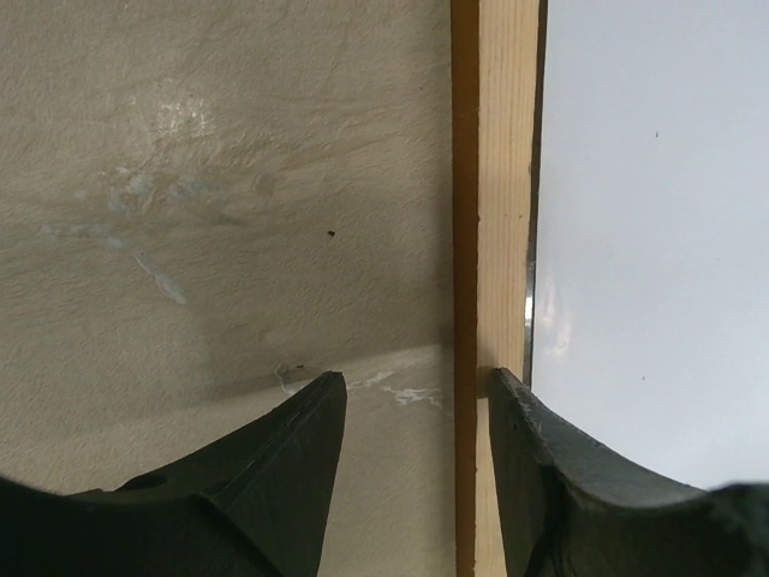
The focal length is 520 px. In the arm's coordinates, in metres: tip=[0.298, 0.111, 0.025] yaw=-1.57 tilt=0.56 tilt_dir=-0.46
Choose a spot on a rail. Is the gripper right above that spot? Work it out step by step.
Rail: pixel (510, 180)
Going straight down, the gripper lands at: (405, 357)
Error right in the image ≈ 0.023 m
Error up in the image ≈ 0.056 m
Image right, in the arm's axes = (cos(yaw), sin(yaw)) = (cos(-1.57), sin(-1.57)) = (0.001, -1.000)
Image up, in the arm's axes = (-sin(yaw), cos(yaw)) = (1.000, 0.001)
Move = error right × image right + error up × image up = 0.023 × (0.001, -1.000) + 0.056 × (1.000, 0.001) = (0.056, -0.023) m
Target = tip + move = (0.298, 0.111) + (0.056, -0.023) = (0.354, 0.088) m
Length of the move = √(0.056² + (-0.023)²) = 0.061 m
Lined up (within 0.02 m)? 0.061 ≥ 0.02, so no
